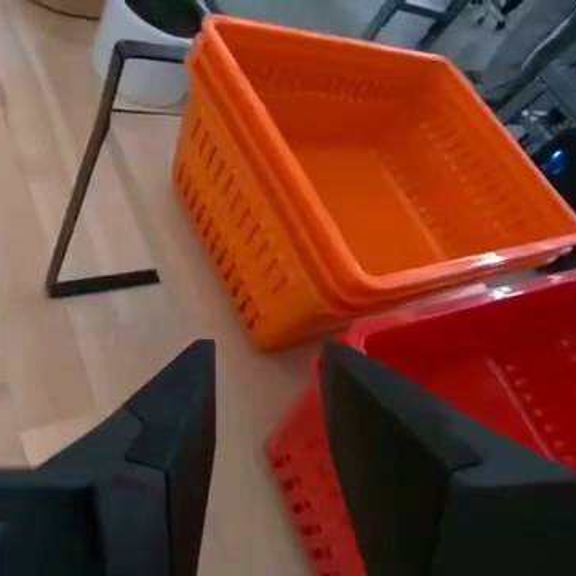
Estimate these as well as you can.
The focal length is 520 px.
The orange basket located at column 301, row 175 lies ahead of the gripper tips, along the gripper axis, by 6 cm.
Viewed through the wrist-mounted camera, the orange basket located at column 301, row 175 is displaced vertically from the gripper's boresight by 3 cm up.
Relative to my fingers, the orange basket located at column 301, row 175 is on my right.
